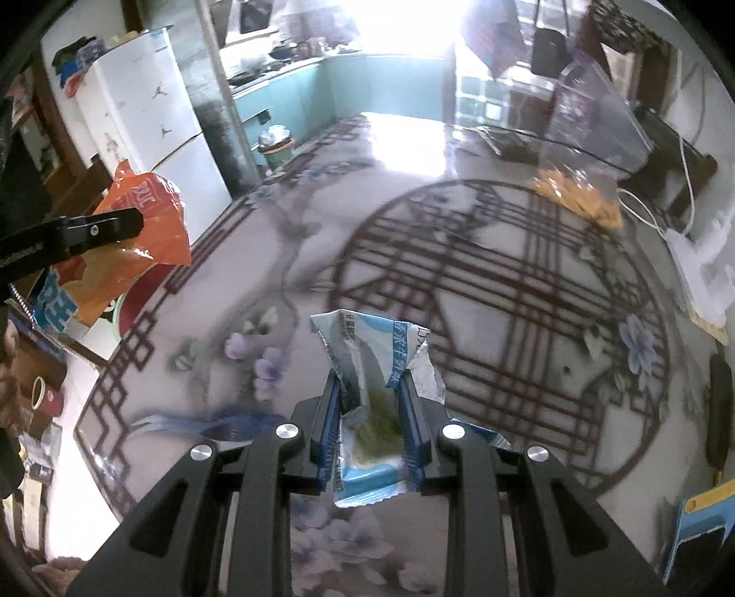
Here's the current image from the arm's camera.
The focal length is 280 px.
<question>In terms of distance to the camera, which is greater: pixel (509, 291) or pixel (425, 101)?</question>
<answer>pixel (425, 101)</answer>
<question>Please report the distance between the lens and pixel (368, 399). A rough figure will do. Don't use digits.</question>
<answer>eleven centimetres</answer>
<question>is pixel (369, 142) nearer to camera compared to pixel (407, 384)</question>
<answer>nope</answer>
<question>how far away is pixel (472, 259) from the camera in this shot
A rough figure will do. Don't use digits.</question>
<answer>twenty-nine centimetres</answer>
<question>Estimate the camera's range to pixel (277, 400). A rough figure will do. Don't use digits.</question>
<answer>twenty-three centimetres</answer>
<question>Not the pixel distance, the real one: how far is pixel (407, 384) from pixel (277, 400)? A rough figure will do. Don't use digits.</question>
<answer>seventeen centimetres</answer>
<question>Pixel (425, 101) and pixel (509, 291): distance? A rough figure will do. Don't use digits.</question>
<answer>two hundred forty-nine centimetres</answer>
